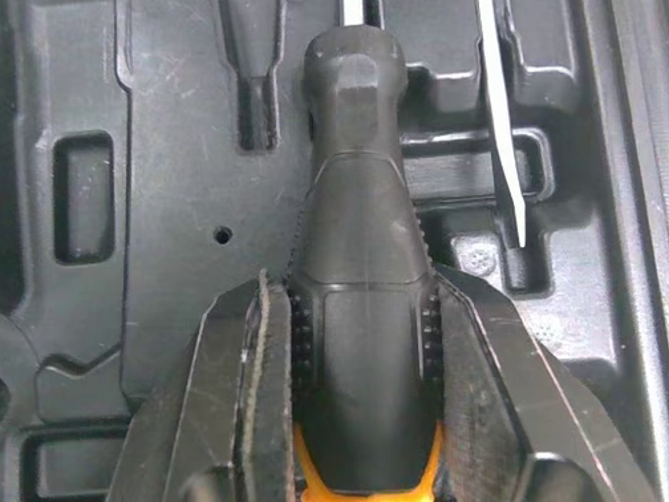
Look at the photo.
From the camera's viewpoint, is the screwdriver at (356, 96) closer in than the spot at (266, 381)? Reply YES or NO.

NO

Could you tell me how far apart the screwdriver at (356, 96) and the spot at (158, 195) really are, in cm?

4.8

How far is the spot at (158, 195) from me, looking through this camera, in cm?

10.7

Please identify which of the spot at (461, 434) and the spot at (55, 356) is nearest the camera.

spot at (461, 434)

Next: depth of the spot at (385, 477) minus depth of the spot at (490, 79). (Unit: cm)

-3.9

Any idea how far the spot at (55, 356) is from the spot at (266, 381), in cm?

7.5

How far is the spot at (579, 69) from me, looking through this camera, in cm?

11.1

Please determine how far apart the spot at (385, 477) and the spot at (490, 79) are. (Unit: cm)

8.4

